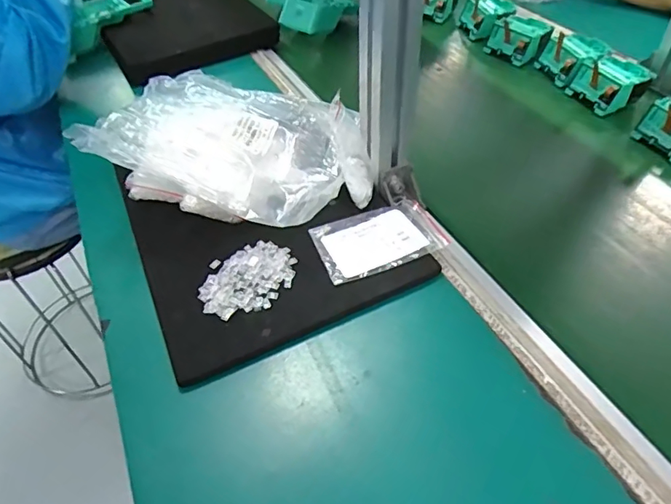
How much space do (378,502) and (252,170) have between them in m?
0.315

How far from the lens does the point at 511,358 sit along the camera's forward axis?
1.296ft

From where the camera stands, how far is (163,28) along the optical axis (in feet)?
2.784

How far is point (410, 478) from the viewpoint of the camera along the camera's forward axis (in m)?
0.342

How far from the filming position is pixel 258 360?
0.408 m

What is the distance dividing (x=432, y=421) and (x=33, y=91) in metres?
0.687

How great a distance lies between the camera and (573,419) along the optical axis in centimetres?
36.3

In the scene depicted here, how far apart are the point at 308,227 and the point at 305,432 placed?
0.202m

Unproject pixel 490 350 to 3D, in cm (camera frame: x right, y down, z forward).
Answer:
(12.6, 8.0, 40.1)

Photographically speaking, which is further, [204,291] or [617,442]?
[204,291]

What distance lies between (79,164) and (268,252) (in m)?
0.315

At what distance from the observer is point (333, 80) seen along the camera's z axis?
2.857 feet

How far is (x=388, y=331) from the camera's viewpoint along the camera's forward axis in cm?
41.4

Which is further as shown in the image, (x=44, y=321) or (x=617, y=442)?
(x=44, y=321)

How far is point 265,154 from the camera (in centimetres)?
50.8

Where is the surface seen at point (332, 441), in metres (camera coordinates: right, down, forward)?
(-0.002, 0.139, 0.361)

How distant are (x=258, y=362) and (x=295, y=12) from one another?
0.641 metres

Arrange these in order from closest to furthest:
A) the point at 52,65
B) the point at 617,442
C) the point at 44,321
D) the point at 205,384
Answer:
the point at 617,442 → the point at 205,384 → the point at 52,65 → the point at 44,321

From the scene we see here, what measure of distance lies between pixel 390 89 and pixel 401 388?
26.6 cm

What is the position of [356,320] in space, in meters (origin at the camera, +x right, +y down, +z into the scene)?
(0.018, 0.059, 0.422)

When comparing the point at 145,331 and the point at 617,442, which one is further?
the point at 145,331

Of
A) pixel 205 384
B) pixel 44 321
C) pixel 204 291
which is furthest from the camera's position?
pixel 44 321

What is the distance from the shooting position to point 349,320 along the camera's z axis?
0.424 metres
